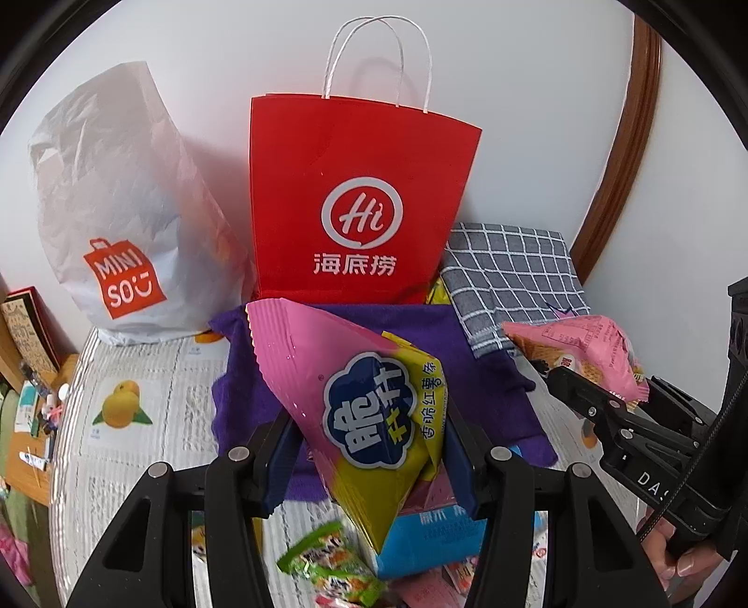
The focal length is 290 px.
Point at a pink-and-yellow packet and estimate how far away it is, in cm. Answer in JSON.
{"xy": [364, 397], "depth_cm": 8.9}
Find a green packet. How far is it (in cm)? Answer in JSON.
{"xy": [320, 558], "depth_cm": 16.0}
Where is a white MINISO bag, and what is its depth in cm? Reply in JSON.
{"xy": [139, 241], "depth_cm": 19.4}
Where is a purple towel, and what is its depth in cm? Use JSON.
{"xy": [486, 387], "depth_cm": 33.8}
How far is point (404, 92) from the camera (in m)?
0.293
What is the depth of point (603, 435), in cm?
10.0
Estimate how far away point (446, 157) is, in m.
0.250
